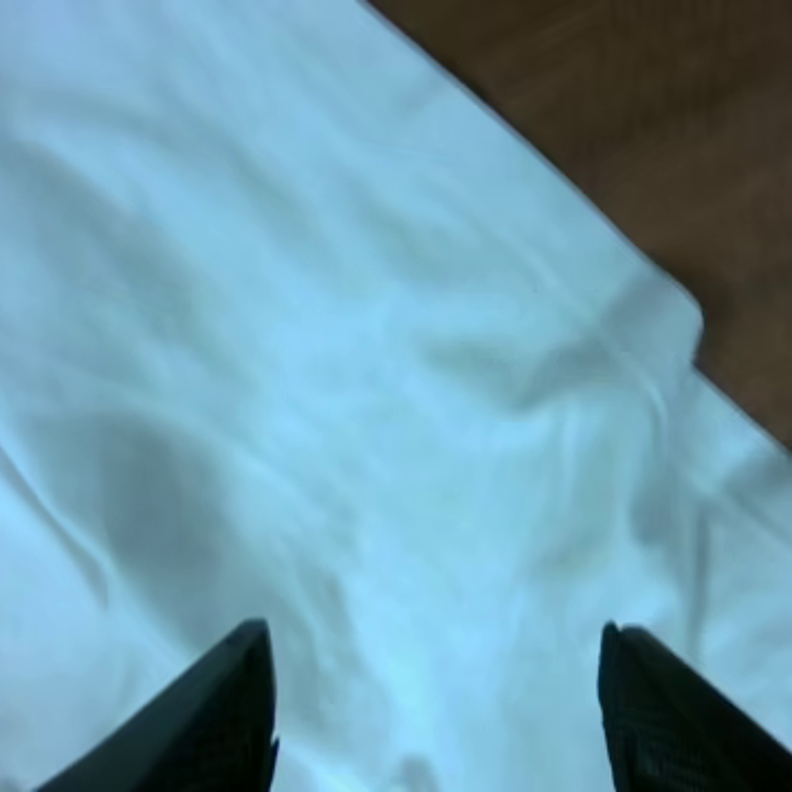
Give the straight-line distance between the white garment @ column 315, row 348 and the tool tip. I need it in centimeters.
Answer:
Roughly 16.1 cm
